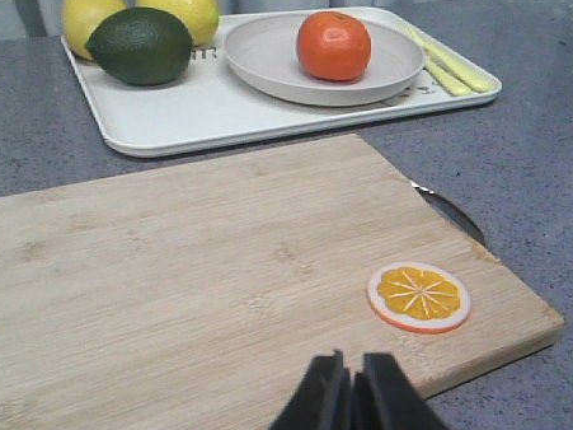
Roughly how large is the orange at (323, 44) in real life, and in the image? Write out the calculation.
True size ~ 6.7 cm
Endpoints: (298, 40), (369, 52)
Size in pixels = sqrt((369 - 298)**2 + (52 - 40)**2) = 72 px
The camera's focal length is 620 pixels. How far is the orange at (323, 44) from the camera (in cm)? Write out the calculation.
Depth = focal length * true size / size in pixels = 620 * 6.7 / 72 = 57.7 cm
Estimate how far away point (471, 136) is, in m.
0.550
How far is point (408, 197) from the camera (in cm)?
43.3
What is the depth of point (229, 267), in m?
0.358
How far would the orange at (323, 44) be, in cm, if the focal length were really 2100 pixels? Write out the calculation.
Depth = focal length * true size / size in pixels = 2100 * 6.7 / 72 = 195.4 cm
